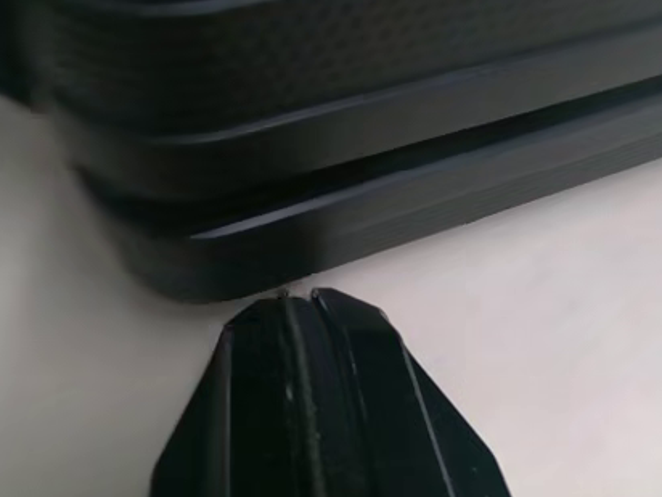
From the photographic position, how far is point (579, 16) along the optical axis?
71 mm

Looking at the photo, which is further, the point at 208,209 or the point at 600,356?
the point at 600,356

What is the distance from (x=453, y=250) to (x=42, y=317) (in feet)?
0.22

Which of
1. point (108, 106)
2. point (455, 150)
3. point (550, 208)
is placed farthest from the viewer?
point (550, 208)

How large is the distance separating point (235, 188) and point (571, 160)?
54mm

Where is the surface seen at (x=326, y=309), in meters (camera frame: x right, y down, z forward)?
(-0.001, 0.007, 0.078)

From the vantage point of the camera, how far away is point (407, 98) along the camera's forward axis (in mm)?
69

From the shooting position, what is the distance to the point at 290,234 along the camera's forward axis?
0.277 ft

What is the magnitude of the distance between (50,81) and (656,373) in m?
0.10

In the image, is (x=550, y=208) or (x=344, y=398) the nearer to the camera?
(x=344, y=398)

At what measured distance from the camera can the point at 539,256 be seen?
0.11 meters

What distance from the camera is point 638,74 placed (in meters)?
0.09

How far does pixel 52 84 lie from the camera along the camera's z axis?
6.2 cm

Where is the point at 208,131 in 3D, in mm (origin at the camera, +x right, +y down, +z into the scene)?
(-13, -12, 64)

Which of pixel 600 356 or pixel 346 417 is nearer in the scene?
pixel 346 417

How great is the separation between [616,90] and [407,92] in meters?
0.04

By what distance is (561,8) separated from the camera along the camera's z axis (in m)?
0.07

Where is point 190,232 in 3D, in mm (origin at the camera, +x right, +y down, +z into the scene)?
(-17, -2, 76)

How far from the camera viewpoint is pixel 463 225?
11.1cm

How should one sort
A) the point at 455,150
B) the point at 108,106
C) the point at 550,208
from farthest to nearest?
the point at 550,208, the point at 455,150, the point at 108,106

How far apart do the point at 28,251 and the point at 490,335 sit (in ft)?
0.25

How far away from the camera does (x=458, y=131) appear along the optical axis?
83 millimetres

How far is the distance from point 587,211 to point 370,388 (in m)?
0.07
